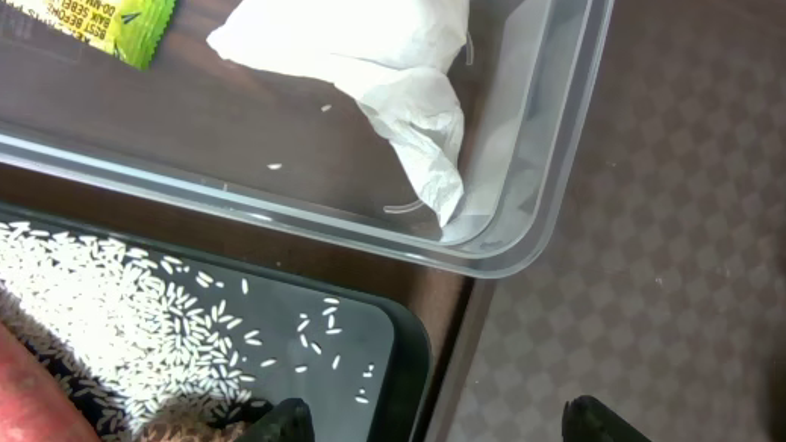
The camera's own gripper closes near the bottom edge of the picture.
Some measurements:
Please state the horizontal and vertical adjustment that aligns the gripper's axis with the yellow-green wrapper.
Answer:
left by 12.5 cm; up by 7.2 cm
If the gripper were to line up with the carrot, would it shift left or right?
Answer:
left
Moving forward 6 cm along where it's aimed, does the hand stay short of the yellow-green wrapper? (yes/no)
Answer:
yes
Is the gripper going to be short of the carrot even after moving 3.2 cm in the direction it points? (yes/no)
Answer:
yes
